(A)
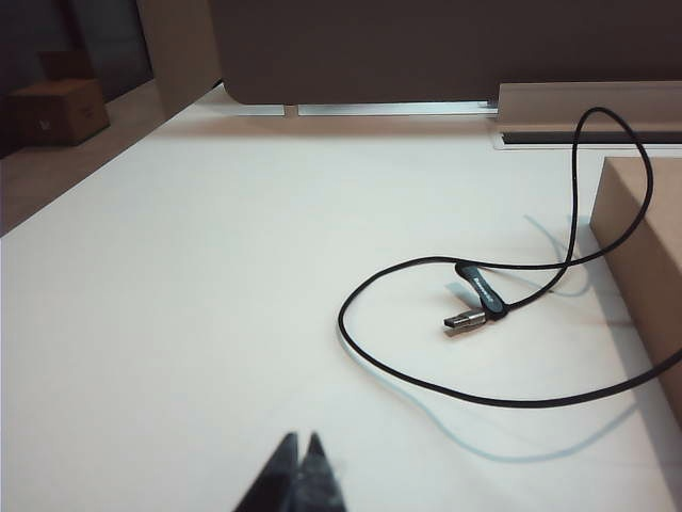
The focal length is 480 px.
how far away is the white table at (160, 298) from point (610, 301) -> roughly 0.333 m
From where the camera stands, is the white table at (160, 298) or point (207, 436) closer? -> point (207, 436)
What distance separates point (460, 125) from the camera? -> roughly 0.702 m
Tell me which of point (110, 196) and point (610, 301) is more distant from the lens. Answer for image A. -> point (110, 196)
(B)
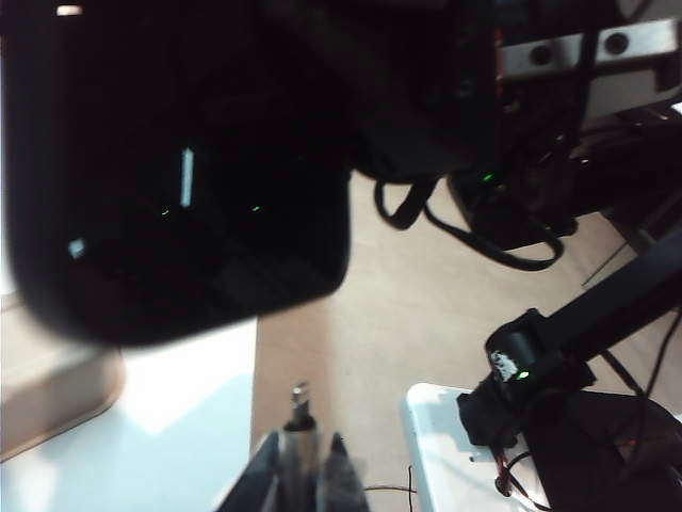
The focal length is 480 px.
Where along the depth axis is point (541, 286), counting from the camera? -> roughly 2.508 m
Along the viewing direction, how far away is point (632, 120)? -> roughly 0.270 m
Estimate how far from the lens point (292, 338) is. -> roughly 1.543 m
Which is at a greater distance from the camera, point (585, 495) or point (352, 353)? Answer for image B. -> point (352, 353)
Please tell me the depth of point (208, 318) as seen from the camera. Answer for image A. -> roughly 0.352 m
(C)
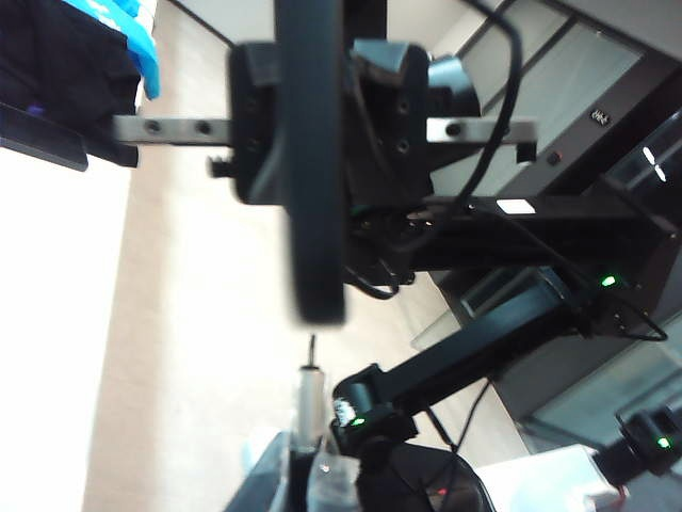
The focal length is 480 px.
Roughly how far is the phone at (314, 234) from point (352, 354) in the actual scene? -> roughly 2.304 m
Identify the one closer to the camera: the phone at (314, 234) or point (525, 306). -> the phone at (314, 234)
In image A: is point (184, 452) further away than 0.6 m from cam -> no
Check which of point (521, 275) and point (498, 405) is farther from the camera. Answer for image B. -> point (521, 275)
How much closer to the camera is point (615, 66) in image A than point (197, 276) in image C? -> 1.290 m
